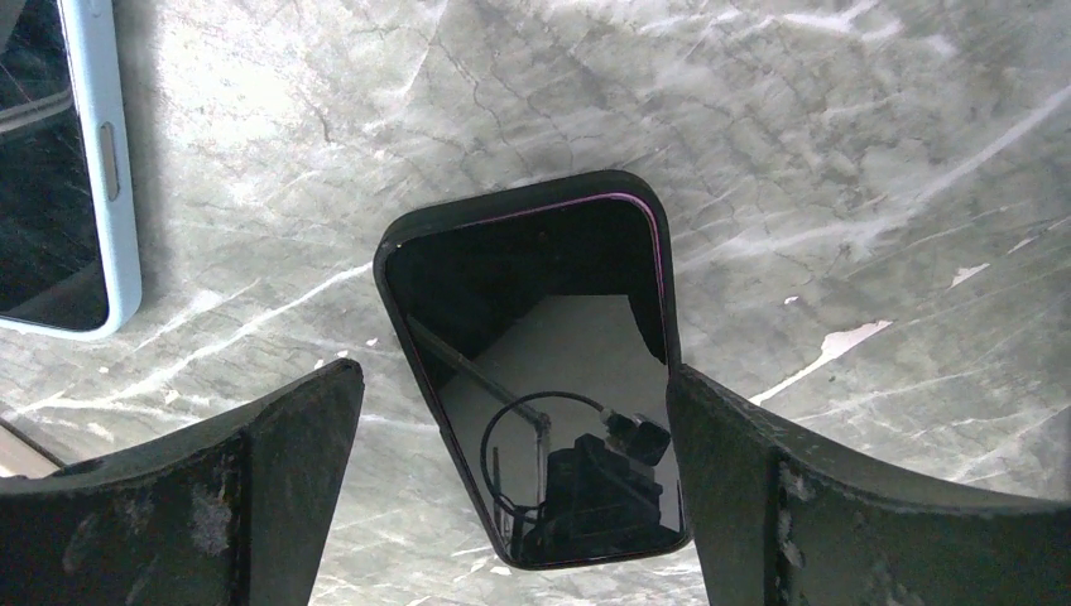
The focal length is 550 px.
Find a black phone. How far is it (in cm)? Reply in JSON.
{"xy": [526, 272], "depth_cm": 14.2}
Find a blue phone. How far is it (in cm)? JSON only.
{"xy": [68, 232], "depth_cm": 13.0}
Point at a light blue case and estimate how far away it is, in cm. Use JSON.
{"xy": [83, 44], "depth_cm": 10.9}
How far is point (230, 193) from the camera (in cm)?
13.8
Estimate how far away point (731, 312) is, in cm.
16.2
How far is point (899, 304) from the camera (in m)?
0.162
